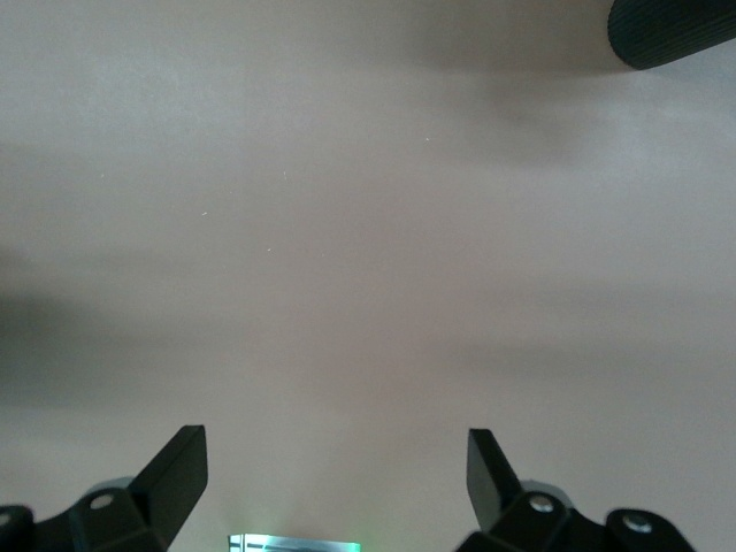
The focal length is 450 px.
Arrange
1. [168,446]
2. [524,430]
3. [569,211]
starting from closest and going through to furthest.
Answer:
[168,446] → [569,211] → [524,430]

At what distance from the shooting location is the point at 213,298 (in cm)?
57.1

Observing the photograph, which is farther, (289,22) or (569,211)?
(569,211)

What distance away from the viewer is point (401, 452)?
0.616 metres

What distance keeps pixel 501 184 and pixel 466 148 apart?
2.36 inches

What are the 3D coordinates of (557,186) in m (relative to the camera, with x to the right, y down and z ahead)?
(0.221, -0.108, 0.525)

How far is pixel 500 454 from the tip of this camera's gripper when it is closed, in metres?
0.061

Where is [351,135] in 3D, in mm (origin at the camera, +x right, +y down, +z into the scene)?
(-23, -166, 519)

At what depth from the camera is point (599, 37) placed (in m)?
0.486

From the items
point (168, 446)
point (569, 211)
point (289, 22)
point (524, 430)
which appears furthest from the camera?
point (524, 430)

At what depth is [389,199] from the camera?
0.535 metres

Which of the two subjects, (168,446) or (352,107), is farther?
(352,107)

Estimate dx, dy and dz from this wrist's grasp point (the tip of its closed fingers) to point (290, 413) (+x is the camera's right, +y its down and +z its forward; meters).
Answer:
(-0.099, 0.126, 0.443)

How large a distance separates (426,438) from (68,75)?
0.632m

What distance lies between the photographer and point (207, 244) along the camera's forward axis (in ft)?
1.819

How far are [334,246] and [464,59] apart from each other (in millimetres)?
261

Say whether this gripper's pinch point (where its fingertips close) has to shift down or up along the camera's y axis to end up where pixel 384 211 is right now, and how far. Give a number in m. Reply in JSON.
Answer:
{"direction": "up", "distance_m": 0.140}

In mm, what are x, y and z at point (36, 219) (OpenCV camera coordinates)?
(-420, -74, 553)

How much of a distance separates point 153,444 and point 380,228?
44.3cm

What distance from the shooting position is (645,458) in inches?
23.81

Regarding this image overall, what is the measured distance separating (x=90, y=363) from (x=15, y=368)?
106 mm

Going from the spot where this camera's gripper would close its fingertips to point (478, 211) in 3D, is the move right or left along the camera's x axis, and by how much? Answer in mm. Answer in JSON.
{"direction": "right", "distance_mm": 141}

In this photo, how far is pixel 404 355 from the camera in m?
0.582

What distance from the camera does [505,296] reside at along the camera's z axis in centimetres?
55.8

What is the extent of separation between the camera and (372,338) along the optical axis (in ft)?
1.894

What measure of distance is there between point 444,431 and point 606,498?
253mm
